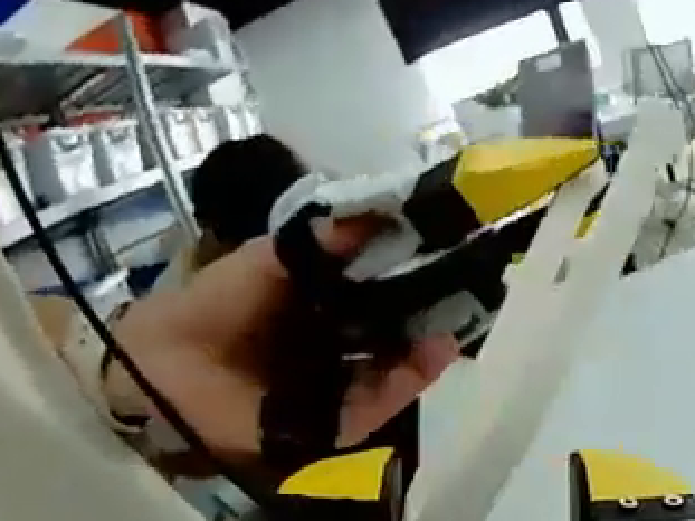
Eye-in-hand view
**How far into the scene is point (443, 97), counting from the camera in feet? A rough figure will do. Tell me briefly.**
From the lens, point (443, 97) is about 14 ft away.

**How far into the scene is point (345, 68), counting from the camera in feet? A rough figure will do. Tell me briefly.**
From the lens, point (345, 68) is about 14 ft away.

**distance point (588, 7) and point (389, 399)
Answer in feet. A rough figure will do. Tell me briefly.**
Point (588, 7) and point (389, 399) are 16 ft apart.

